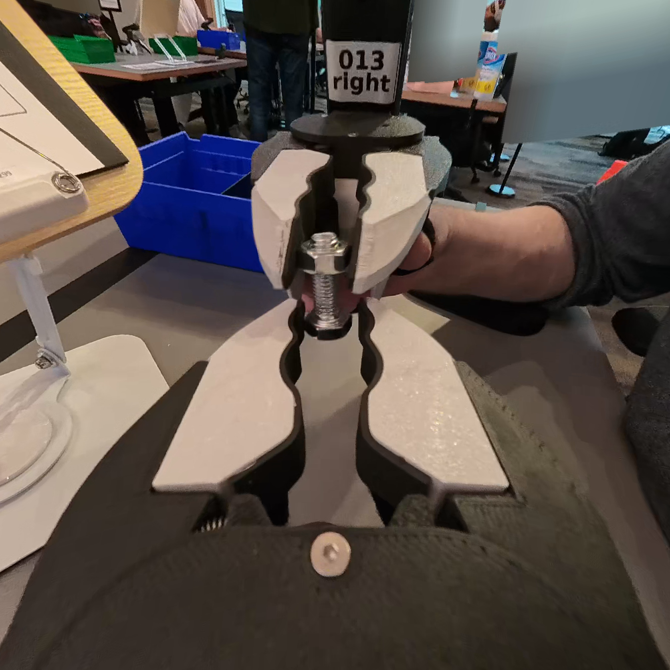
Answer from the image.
Tell me which of the hex nut at pixel (324,261) and the grey table at pixel (181,303) sits nearer to the lens. Reply in plain English. When the hex nut at pixel (324,261) and the grey table at pixel (181,303) are compared by distance to the camera, the closer is the hex nut.
Between the spot at (475,137) and the hex nut at pixel (324,261), what's the distance, in m? Reply in plain English. From the spot at (475,137) to the hex nut at pixel (324,261) it is 2.032 m.
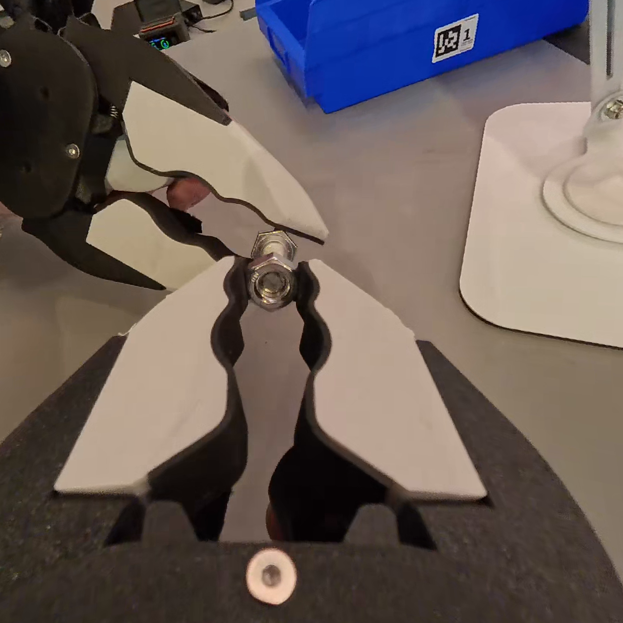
Tell me which of the spot at (332,453) and the grey table at pixel (412,184) sits nearer to the lens. Reply in plain English. When the spot at (332,453) and the grey table at pixel (412,184) are compared by distance to the camera, the closer is the spot at (332,453).
Between the spot at (580,23) and the grey table at pixel (412,184), what's the distance, in m? Reply in plain English. From the spot at (580,23) to the grey table at pixel (412,184) it is 0.269 m.
